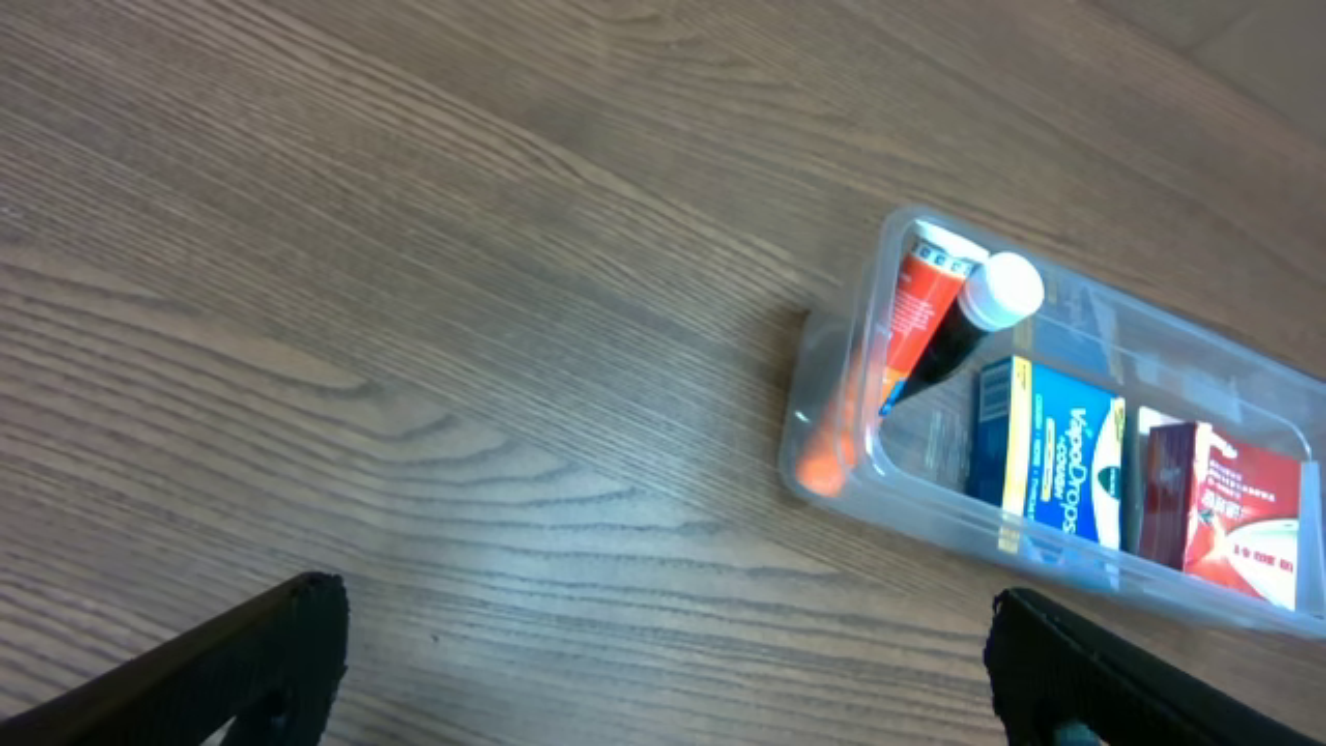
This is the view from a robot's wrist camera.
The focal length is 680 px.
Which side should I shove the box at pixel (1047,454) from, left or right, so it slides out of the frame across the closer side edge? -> left
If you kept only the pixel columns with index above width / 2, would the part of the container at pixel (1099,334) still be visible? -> yes
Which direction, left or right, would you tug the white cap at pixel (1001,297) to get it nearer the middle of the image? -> left
